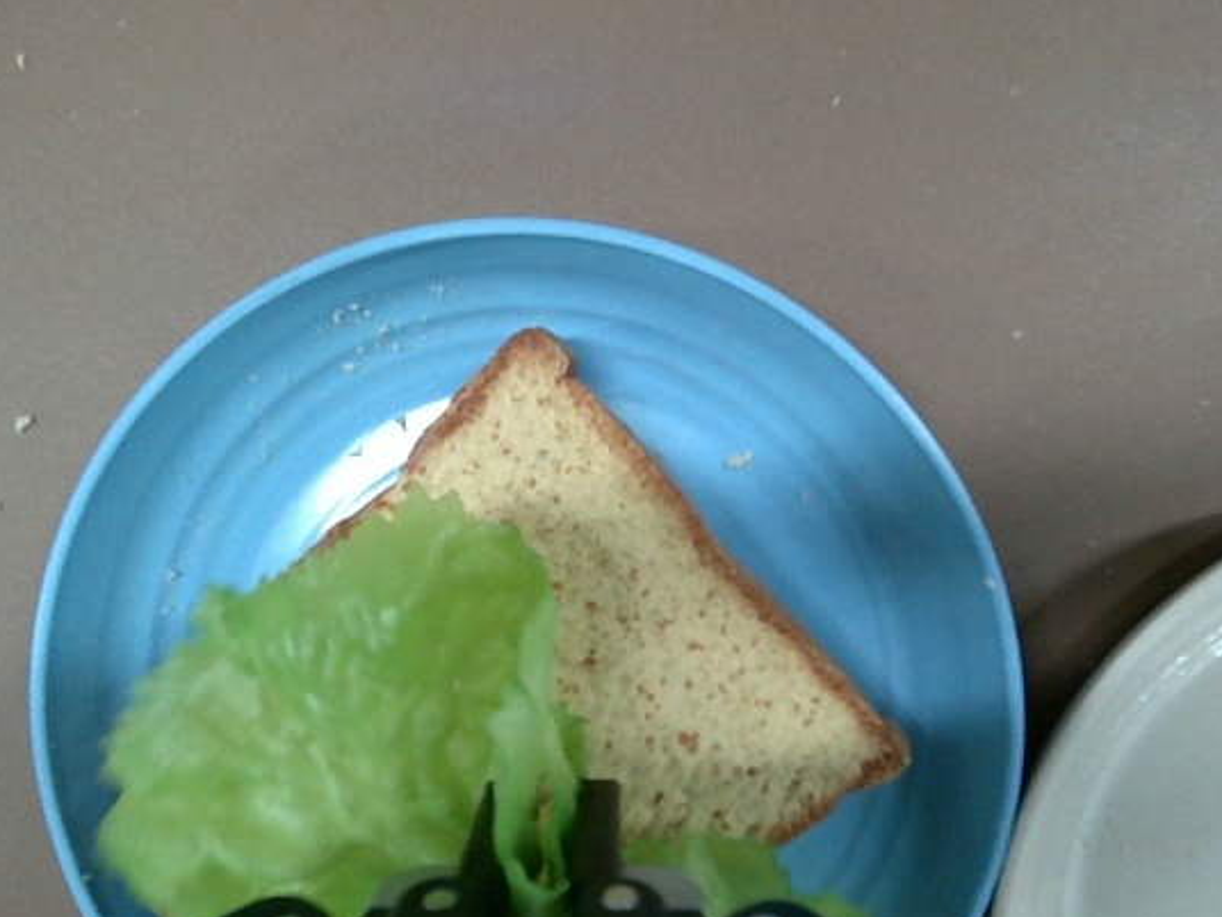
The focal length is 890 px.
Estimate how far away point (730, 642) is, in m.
0.177
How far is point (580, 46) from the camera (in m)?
0.191
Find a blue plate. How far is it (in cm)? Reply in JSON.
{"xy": [292, 409], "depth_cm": 19.3}
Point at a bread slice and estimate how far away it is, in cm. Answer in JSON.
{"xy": [728, 726], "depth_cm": 17.8}
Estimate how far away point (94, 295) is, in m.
0.203
